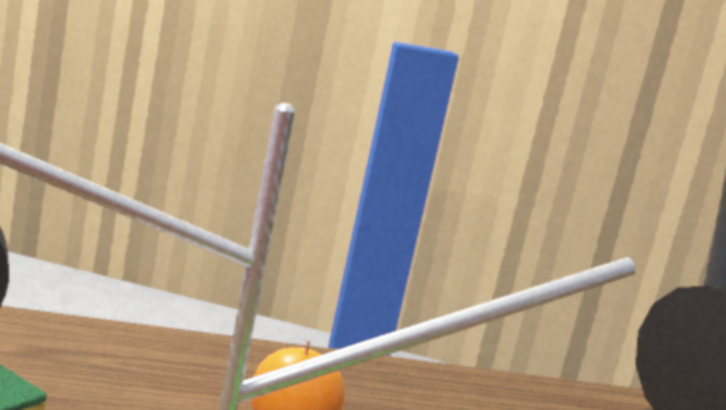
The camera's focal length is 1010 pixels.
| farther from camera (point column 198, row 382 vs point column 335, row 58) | point column 335, row 58 |
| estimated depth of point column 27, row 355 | 74 centimetres |
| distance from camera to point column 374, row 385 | 83 centimetres |
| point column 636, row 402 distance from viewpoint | 91 centimetres |
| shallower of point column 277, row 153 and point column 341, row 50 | point column 277, row 153 |
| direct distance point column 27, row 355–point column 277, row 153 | 43 centimetres |
